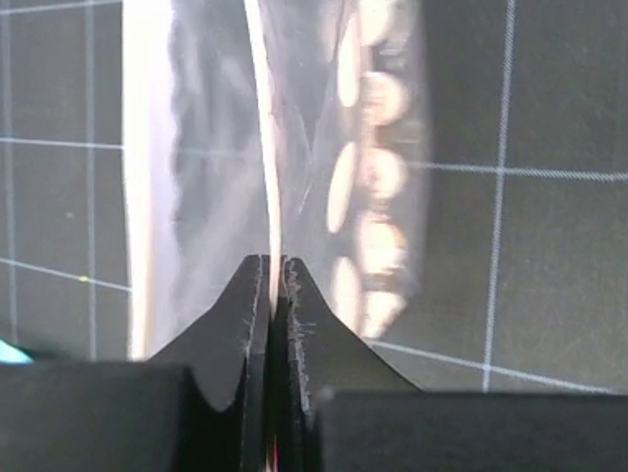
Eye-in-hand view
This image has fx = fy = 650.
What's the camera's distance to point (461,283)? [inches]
14 in from the camera.
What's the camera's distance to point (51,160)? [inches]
20 in from the camera.
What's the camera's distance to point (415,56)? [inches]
14 in from the camera.
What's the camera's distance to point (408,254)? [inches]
15 in from the camera.
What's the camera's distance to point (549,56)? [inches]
13 in from the camera.
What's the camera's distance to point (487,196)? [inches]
14 in from the camera.
